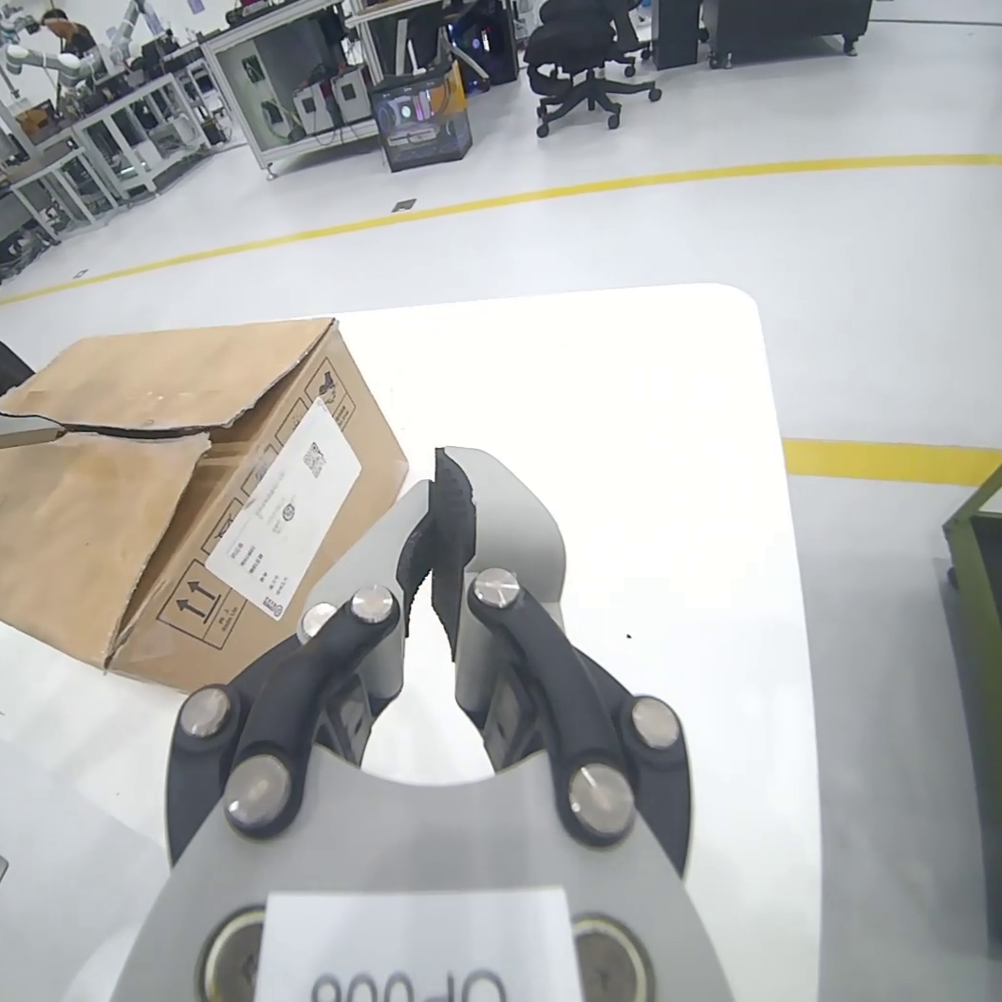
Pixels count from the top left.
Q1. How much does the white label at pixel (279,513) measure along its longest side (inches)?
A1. Estimated 4.9 inches.

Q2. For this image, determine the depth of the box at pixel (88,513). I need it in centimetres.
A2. Somewhere near 25.7 centimetres.

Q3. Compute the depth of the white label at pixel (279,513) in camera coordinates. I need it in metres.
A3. The depth is 0.284 metres.

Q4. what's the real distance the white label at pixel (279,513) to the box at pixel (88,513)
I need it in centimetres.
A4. The distance is about 10.4 centimetres.

